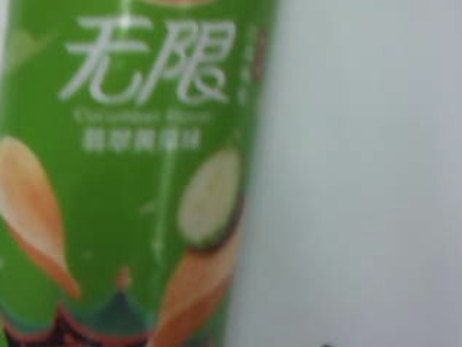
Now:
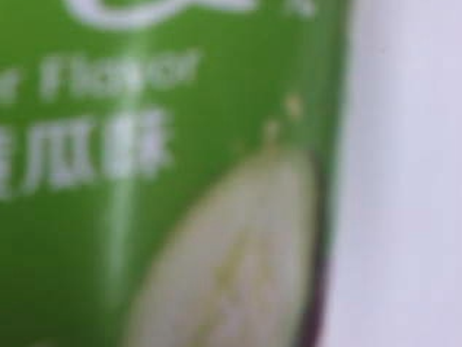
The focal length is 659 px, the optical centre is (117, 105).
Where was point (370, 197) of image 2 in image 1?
[354, 71]
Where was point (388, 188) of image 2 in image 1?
[378, 54]
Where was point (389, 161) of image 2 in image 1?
[377, 11]
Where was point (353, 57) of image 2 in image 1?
out of view
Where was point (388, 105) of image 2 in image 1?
out of view
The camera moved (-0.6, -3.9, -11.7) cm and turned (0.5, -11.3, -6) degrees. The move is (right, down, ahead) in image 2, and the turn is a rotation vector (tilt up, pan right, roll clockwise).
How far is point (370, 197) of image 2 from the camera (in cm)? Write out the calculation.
In image 1: (354, 71)
Lens distortion: small
Corrected for the turn = (354, 71) rotated by (-0.5, 11.3, 6) degrees = (516, 108)
Parallax in x = 516 − 370 = 146 px
Pixels from centre = 516 − 117 = 399 px
Depth = (focal length × move right − pixels from centre × move ahead) / parallax = (659 × (-0.6) − 399 × (-11.7)) / 146 = (-395.4 − (-4668.3)) / 146 = 4272.9 / 146 = 29.3 cm
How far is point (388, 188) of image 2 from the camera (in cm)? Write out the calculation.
In image 1: (378, 54)
Lens distortion: small
Corrected for the turn = (378, 54) rotated by (-0.5, 11.3, 6) degrees = (547, 92)
Parallax in x = 547 − 388 = 159 px
Pixels from centre = 547 − 117 = 430 px
Depth = (focal length × move right − pixels from centre × move ahead) / parallax = (659 × (-0.6) − 430 × (-11.7)) / 159 = (-395.4 − (-5031)) / 159 = 4635.6 / 159 = 29.2 cm
